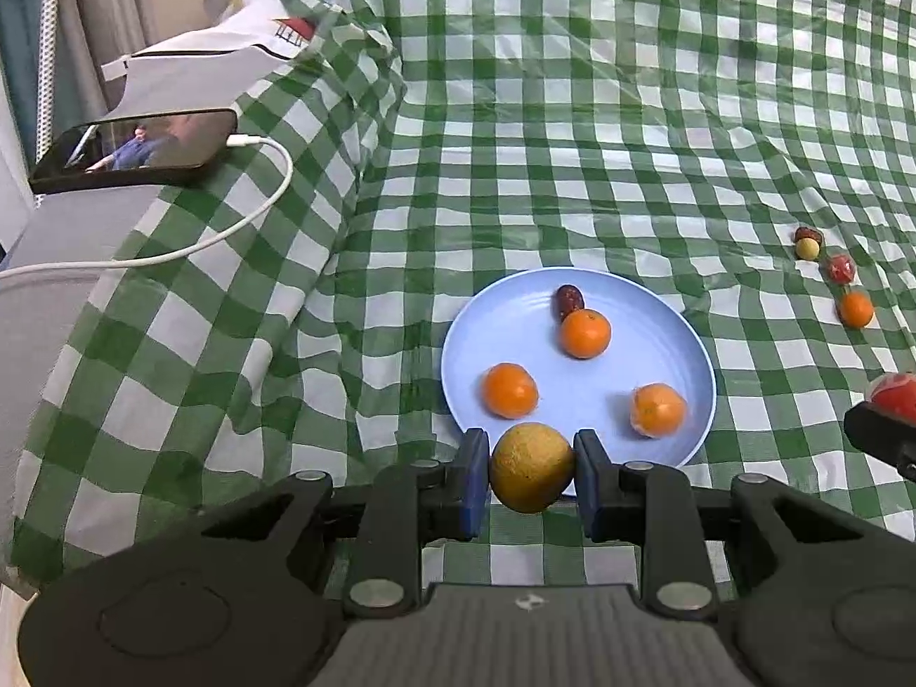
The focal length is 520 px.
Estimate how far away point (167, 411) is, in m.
0.20
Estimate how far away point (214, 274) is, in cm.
26.9
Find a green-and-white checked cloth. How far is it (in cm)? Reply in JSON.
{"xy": [655, 92], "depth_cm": 63.1}
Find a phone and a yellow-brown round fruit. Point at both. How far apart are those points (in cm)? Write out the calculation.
Phone: pixel (139, 148), depth ≈ 26.5 cm
Yellow-brown round fruit: pixel (532, 466), depth ≈ 12.3 cm
Gap across the image ≈ 30.5 cm
Depth gap = 26.5 − 12.3 = 14.2 cm
Total distance = √(gap across the image² + depth gap²) = √(30.5² + 14.2²) = 33.6 cm
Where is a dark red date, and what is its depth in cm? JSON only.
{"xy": [567, 301], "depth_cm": 41.7}
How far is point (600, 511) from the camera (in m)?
0.09
